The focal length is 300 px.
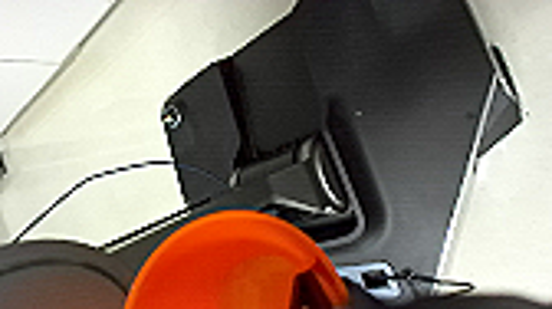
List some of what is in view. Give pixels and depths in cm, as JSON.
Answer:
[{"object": "orange-red bowl", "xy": [238, 264], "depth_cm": 17.3}]

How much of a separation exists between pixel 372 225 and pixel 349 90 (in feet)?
0.69

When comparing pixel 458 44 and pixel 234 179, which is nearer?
pixel 458 44

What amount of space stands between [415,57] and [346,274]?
342mm

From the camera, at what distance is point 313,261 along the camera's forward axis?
0.473 ft

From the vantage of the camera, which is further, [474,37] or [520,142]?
[520,142]

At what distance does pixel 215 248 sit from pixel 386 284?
14.93 inches

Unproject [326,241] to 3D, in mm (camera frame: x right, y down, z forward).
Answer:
(83, 141, 478)

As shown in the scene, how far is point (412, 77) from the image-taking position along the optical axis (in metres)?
0.42

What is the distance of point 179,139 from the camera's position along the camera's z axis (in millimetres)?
723

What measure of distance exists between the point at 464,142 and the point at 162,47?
1024mm

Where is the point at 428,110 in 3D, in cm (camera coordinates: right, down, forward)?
(21.3, -6.2, 41.3)

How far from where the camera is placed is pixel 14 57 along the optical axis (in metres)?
1.22

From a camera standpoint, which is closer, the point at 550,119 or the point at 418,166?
the point at 418,166

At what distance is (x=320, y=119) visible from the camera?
521 mm

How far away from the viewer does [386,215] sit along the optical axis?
0.45 metres

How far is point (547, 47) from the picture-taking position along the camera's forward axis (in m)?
0.56

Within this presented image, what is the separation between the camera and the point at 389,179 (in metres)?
0.44
